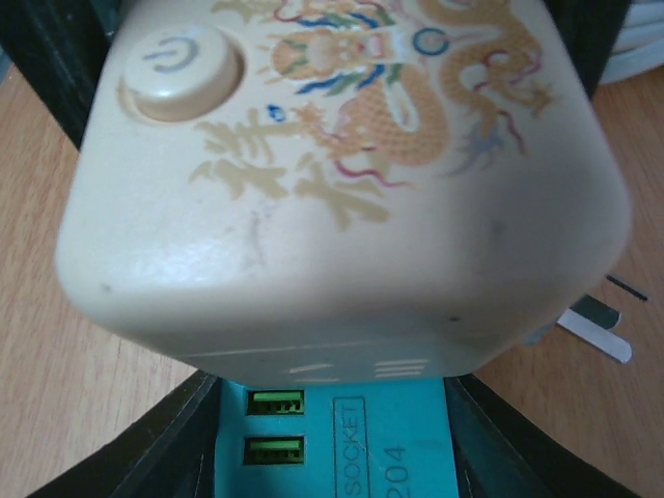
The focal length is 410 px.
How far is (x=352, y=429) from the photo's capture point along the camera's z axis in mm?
79

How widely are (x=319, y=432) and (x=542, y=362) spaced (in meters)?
0.072

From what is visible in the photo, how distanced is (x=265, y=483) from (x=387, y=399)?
0.029 meters

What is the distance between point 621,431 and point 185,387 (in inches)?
4.35

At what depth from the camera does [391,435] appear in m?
0.078

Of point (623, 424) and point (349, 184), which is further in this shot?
point (623, 424)

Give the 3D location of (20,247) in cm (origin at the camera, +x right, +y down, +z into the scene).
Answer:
(-11.2, 0.1, 14.6)

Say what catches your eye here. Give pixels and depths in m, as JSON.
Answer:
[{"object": "teal socket", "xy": [400, 446], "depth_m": 0.078}]

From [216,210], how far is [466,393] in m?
0.060

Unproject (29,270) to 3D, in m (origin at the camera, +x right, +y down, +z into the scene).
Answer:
(-0.105, 0.008, 0.141)

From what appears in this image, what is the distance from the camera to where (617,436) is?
106 mm

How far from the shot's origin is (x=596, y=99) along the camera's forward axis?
15.7 centimetres

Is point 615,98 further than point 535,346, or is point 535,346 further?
point 615,98

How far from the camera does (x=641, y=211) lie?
13.4 cm

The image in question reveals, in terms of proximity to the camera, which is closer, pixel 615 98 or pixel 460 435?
pixel 460 435

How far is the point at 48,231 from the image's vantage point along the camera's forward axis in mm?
148

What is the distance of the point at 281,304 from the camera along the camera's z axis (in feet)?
0.118

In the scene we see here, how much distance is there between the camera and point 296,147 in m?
0.040
